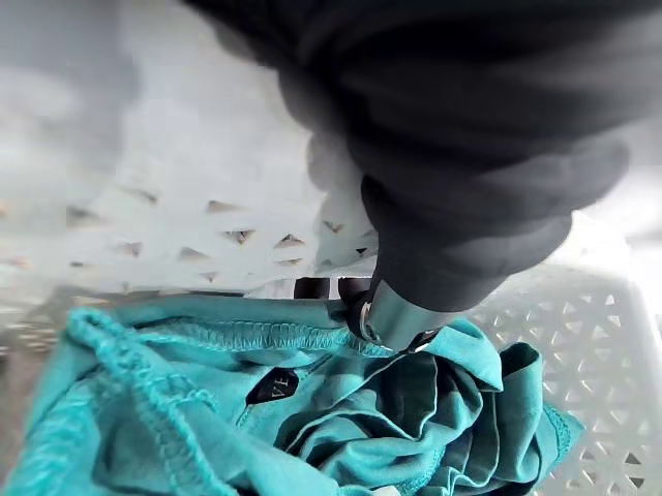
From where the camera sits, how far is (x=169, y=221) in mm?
80

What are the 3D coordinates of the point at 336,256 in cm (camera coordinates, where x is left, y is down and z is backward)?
(0.1, 0.0, -9.9)

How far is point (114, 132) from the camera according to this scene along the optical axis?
0.206ft

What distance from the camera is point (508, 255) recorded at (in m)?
0.072

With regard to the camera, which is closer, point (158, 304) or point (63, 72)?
point (63, 72)

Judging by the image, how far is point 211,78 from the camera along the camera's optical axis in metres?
0.058

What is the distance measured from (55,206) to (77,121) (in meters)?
0.027

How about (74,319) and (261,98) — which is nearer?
(261,98)

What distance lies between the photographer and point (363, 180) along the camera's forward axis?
0.243ft

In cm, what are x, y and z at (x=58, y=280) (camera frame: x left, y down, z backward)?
(9.3, 0.7, -10.4)

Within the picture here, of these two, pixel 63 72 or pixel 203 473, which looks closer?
pixel 63 72

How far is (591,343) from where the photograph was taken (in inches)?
6.52

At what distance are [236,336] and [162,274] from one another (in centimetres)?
3.0

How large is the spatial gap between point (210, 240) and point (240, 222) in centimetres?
1.2

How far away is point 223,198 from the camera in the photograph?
78mm

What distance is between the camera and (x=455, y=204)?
0.060 metres

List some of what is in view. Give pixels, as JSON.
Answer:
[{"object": "small dark label", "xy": [272, 386]}]

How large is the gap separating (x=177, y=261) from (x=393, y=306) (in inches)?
2.59
